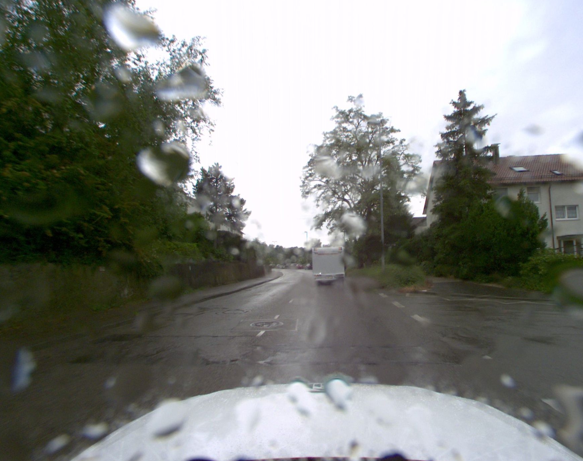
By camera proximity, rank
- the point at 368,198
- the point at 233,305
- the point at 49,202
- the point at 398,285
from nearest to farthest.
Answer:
the point at 49,202, the point at 233,305, the point at 398,285, the point at 368,198

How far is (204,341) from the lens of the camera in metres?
6.53

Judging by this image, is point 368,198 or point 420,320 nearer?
point 420,320

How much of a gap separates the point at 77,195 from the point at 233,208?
18.4m

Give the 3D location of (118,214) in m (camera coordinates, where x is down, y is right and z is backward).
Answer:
(-0.50, -5.89, -11.68)

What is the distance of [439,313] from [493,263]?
9899mm

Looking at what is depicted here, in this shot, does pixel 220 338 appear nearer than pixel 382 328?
Yes

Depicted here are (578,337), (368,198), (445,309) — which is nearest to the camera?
(578,337)

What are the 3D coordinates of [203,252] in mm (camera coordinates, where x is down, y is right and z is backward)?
(1733, -6621, -25311)

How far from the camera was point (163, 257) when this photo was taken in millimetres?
15515

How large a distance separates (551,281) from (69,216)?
18.6 metres

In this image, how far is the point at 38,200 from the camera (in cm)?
836

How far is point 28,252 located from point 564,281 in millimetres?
19399

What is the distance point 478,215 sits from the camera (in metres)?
17.2

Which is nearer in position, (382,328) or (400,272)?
(382,328)

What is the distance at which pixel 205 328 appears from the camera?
7.92 metres

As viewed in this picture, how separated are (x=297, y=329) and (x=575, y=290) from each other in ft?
42.8

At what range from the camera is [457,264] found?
19366 mm

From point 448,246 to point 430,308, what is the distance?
10.3m

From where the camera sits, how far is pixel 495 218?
1634cm

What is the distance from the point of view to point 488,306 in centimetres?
995

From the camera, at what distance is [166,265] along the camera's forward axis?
1502 cm

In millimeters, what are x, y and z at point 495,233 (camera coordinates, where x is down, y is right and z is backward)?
(165, 10633, -16039)
